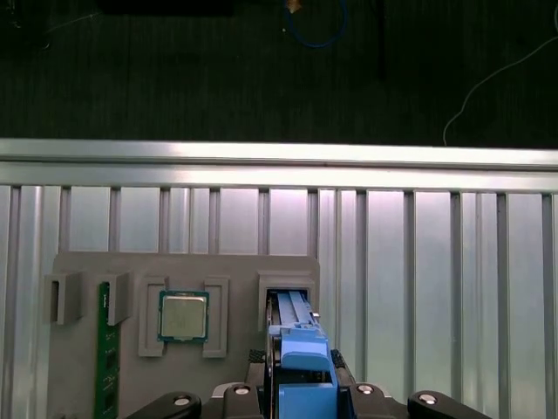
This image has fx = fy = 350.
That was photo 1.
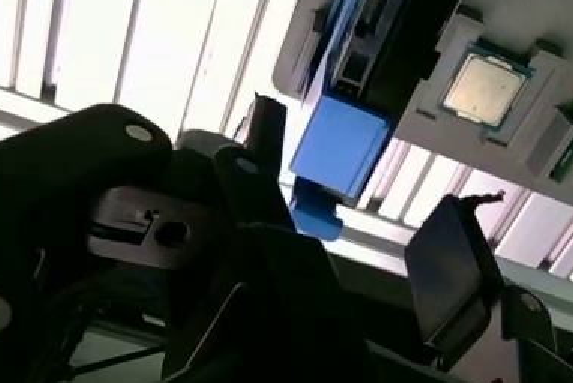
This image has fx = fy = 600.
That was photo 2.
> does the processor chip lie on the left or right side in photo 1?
Left
